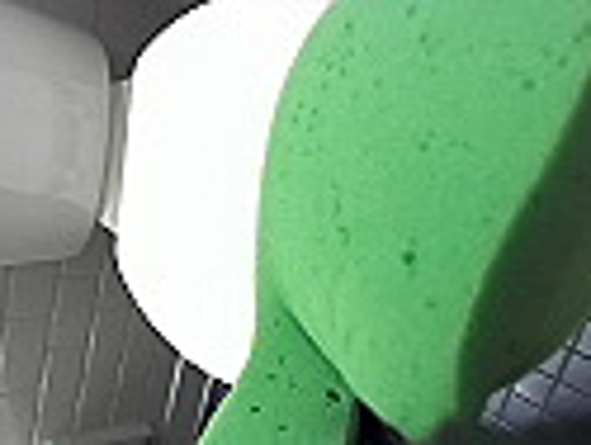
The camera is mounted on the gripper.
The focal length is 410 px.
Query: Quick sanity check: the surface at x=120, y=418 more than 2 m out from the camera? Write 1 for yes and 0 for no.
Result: 0
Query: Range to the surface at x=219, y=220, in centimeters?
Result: Around 36.6 cm
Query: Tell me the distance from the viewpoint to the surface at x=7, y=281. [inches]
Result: Around 30.4 in
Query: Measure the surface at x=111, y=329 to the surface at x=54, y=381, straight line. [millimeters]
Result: Around 144 mm
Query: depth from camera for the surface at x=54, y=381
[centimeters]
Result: Around 90.0 cm
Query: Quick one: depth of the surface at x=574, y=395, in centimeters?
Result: Around 56.4 cm
